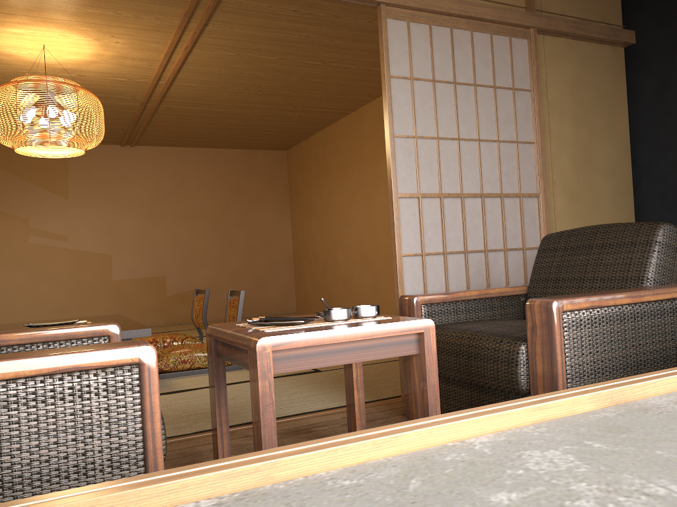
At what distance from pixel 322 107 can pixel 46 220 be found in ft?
12.7

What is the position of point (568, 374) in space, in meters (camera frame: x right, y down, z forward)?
(0.69, 0.33, 1.74)

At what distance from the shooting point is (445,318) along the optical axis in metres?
2.47

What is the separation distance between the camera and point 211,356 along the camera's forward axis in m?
1.88

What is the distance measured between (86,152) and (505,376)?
7.27 meters

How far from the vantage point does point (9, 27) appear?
414cm

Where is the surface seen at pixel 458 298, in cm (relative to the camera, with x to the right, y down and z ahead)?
(51, 14, 250)

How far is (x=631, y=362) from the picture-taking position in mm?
1862

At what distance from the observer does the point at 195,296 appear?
5.46 m

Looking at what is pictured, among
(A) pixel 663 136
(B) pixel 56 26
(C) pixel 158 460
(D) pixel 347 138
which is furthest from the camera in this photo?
(D) pixel 347 138

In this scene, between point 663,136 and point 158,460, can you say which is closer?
point 158,460

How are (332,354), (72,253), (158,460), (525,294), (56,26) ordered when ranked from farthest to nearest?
(72,253) → (56,26) → (525,294) → (332,354) → (158,460)

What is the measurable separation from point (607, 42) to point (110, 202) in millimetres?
6376

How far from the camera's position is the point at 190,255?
8.31 metres

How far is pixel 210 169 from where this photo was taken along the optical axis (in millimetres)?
8471

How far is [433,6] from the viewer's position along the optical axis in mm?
2970

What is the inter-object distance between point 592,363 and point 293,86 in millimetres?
4735

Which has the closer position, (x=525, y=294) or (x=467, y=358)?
(x=467, y=358)

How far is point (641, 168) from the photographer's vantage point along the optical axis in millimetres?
3969

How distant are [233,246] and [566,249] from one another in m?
6.57

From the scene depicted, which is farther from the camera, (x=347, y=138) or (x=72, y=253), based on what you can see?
(x=72, y=253)

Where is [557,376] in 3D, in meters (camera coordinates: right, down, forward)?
(0.65, 0.33, 1.73)

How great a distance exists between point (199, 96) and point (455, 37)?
274 cm
